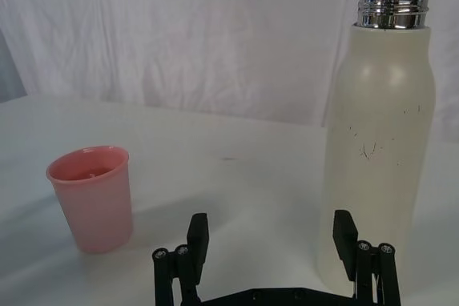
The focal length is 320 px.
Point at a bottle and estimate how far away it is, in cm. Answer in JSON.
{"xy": [381, 104], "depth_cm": 18.3}
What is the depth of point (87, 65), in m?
0.794
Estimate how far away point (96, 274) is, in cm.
27.2
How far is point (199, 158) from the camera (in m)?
0.468
